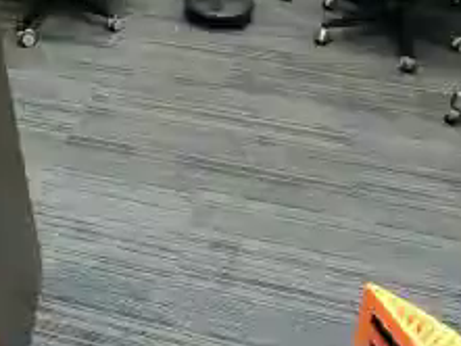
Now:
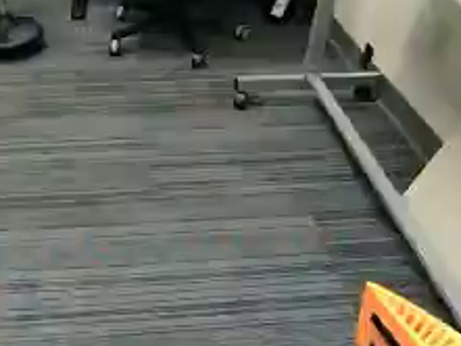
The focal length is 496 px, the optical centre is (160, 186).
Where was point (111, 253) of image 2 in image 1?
[308, 237]
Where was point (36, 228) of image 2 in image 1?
[238, 195]
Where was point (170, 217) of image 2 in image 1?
[369, 218]
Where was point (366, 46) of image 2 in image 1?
out of view
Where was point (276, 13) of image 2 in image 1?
out of view
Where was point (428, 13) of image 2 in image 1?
out of view
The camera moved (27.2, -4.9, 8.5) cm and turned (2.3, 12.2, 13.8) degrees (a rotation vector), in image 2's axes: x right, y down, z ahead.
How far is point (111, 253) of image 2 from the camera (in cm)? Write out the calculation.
Match in image 1: (308, 237)
Lens distortion: small
With the camera's turn undone = (308, 237) rotated by (-2.3, -12.2, -13.8) degrees = (209, 231)
Disparity in x = 209 - 111 = 98 px
Pixels from centre = 209 - 160 = 49 px
Depth = (focal length * move right - pixels from centre * move ahead) / disparity = (496 * 27.2 - 49 * 8.5) / 98 = (13491.2 - 416.5) / 98 = 13074.7 / 98 = 133.4 cm
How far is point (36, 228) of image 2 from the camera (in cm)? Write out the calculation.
Match in image 1: (238, 195)
Lens distortion: small
With the camera's turn undone = (238, 195) rotated by (-2.3, -12.2, -13.8) degrees = (135, 209)
Disparity in x = 135 - 36 = 99 px
Pixels from centre = 135 - 160 = -25 px
Depth = (focal length * move right - pixels from centre * move ahead) / disparity = (496 * 27.2 - (-25) * 8.5) / 99 = (13491.2 - (-212.5)) / 99 = 13703.7 / 99 = 138.4 cm
